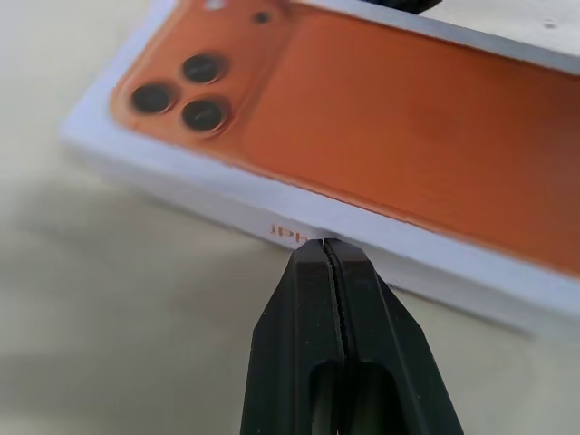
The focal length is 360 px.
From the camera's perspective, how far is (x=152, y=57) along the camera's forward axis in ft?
0.363

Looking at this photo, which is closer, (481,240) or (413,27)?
(481,240)

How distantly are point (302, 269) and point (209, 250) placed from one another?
0.046 m

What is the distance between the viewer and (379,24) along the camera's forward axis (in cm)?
11.6

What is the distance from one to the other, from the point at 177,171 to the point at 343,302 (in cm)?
5.6

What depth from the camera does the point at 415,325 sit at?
0.063 meters

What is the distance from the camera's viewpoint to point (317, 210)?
0.296 ft

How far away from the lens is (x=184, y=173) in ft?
0.308

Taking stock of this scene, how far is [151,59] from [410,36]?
0.083 meters

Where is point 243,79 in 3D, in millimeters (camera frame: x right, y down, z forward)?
(-14, -42, 108)

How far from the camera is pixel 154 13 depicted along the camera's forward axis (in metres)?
0.117

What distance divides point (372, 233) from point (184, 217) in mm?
60

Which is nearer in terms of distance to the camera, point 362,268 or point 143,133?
point 362,268

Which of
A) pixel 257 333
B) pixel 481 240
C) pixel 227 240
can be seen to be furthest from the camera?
pixel 227 240

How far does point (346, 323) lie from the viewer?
62mm

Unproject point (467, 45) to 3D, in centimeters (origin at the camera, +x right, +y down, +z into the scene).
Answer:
(5.8, -5.7, 11.5)

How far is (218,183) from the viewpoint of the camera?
0.308 feet

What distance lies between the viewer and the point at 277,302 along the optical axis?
0.219ft

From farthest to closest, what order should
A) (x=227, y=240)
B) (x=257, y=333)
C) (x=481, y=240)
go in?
(x=227, y=240), (x=481, y=240), (x=257, y=333)

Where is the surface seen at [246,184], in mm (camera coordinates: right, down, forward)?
(-11, -9, 94)

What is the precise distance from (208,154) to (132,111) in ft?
0.089

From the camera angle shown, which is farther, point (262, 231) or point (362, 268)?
point (262, 231)

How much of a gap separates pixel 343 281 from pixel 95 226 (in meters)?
0.085
